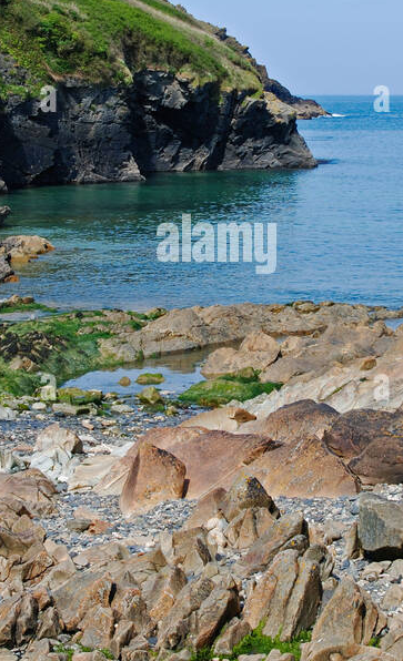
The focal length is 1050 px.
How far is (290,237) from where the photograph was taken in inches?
2521

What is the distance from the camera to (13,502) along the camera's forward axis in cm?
1842

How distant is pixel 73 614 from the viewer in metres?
13.2

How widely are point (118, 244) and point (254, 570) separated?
148ft

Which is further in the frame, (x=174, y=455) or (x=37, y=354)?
(x=37, y=354)

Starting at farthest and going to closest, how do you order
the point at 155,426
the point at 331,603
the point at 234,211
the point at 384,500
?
the point at 234,211 → the point at 155,426 → the point at 384,500 → the point at 331,603

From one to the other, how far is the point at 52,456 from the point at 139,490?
3847 millimetres

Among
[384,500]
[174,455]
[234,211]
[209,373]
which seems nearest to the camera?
[384,500]

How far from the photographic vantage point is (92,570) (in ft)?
47.4

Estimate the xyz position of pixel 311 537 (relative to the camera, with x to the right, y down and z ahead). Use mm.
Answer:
(1581, 2969, 15202)

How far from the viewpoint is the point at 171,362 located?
34.6 metres

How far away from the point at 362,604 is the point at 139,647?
2660 mm

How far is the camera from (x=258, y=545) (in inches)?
583

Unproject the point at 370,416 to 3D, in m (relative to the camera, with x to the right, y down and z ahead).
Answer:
(3.11, 1.58, 19.38)

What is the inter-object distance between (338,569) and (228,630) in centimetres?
216

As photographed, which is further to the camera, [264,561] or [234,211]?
[234,211]

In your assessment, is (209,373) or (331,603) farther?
(209,373)

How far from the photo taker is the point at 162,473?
62.8ft

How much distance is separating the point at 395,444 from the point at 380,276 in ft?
112

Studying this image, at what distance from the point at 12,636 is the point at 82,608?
38.1 inches

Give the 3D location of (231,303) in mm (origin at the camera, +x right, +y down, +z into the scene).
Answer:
(1266, -1149, 44222)

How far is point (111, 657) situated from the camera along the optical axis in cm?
1243

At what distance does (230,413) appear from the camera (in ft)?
81.9
